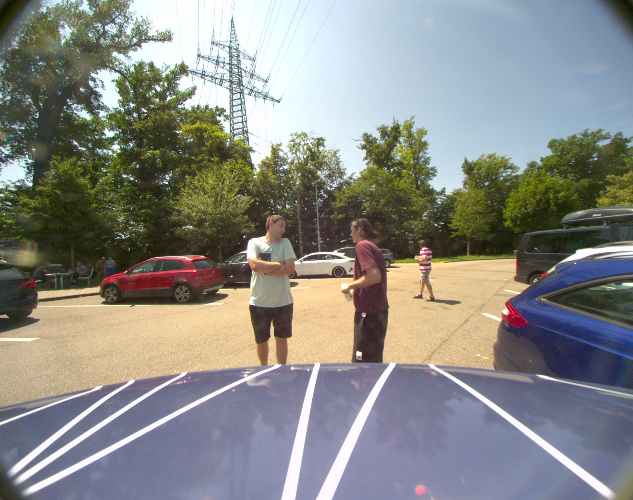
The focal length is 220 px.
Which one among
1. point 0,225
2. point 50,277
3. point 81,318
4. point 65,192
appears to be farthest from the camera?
point 0,225

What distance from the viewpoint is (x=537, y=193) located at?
2440cm

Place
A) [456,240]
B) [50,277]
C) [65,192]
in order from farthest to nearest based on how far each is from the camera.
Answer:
[456,240] > [65,192] > [50,277]

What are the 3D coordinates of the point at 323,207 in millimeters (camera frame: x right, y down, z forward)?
(700, -5459, 27215)

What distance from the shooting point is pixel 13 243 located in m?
15.7

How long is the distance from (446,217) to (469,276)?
1013 inches

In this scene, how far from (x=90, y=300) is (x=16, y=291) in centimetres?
362

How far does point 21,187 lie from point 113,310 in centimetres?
2241

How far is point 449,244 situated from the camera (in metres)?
34.8

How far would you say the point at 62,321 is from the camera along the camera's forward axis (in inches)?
232

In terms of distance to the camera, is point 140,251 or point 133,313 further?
point 140,251

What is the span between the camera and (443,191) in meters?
38.2

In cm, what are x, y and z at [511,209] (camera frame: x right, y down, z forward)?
(2362, -522, 2712)

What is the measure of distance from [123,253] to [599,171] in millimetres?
78692

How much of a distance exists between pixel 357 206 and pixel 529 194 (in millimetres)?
18887

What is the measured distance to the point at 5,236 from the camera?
18395 mm

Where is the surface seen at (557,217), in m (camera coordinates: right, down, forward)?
(24.88, -3.65, 23.03)

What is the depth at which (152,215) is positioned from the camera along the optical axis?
66.4ft

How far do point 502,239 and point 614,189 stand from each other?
23.7 meters

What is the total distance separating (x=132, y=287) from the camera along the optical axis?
699cm

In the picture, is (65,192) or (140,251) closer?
(65,192)

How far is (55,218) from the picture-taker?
1119 centimetres

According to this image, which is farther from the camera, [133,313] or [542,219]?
[542,219]
